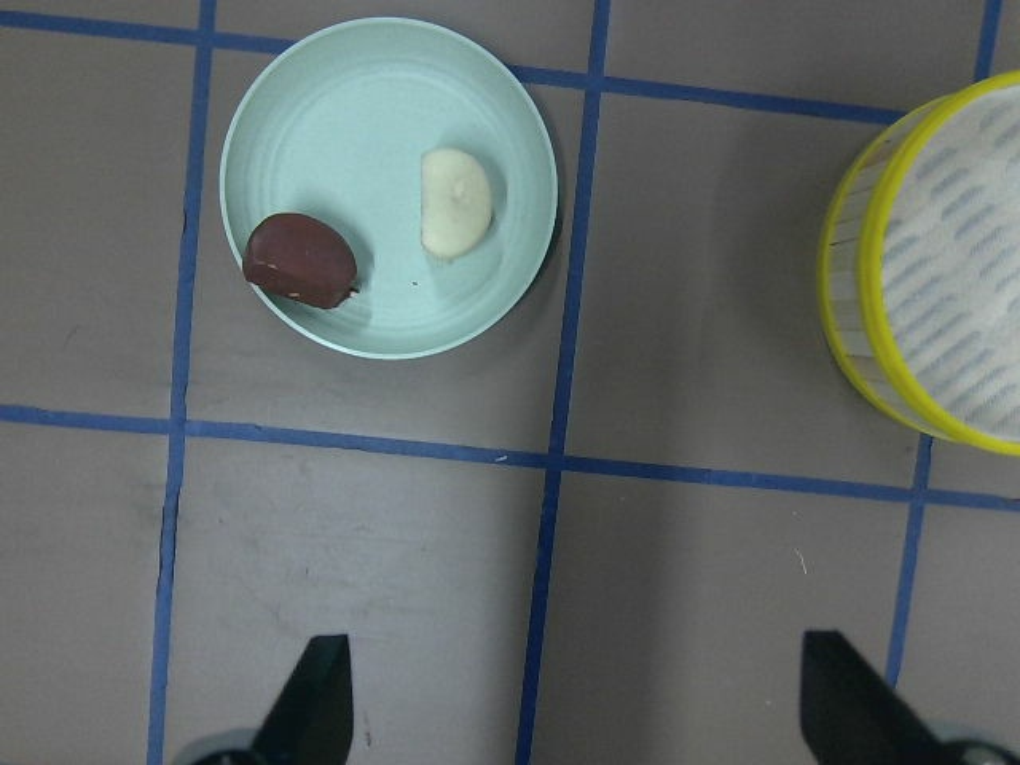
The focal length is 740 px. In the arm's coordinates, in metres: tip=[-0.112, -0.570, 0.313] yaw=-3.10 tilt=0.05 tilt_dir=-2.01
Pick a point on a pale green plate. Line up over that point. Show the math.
Pale green plate: pixel (335, 126)
Spot straight below the gripper: (523, 443)
Gap right in the picture ~ -0.113 m
Gap up in the picture ~ 0.199 m
Picture right, in the arm's axes = (cos(yaw), sin(yaw)) = (cos(-3.10), sin(-3.10)) = (-0.999, -0.042)
Picture up, in the arm's axes = (-sin(yaw), cos(yaw)) = (0.042, -0.999)
Move = gap right * picture right + gap up * picture up = -0.113 * (-0.999, -0.042) + 0.199 * (0.042, -0.999) = (0.121, -0.194) m
New position = tip + move = (-0.112, -0.570) + (0.121, -0.194) = (0.009, -0.764) m
Distance to move = sqrt(0.121**2 + (-0.194)**2) = 0.229 m
Lined up before the move (within 0.02 m)? 0.229 >= 0.02, so no
